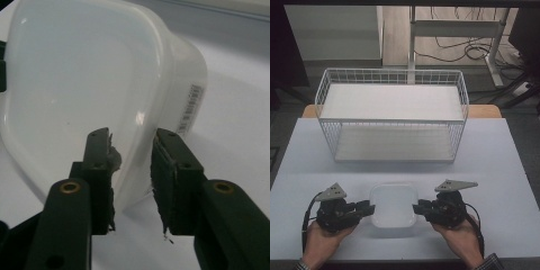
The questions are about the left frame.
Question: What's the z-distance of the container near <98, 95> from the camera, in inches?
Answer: 4.7

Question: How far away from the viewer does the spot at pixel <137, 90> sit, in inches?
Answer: 4.0

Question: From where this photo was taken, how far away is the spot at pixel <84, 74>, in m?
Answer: 0.124

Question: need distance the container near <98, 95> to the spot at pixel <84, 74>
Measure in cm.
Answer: 1.5

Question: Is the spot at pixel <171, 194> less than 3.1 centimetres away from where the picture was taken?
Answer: no

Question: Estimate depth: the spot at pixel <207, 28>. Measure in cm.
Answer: 24.7

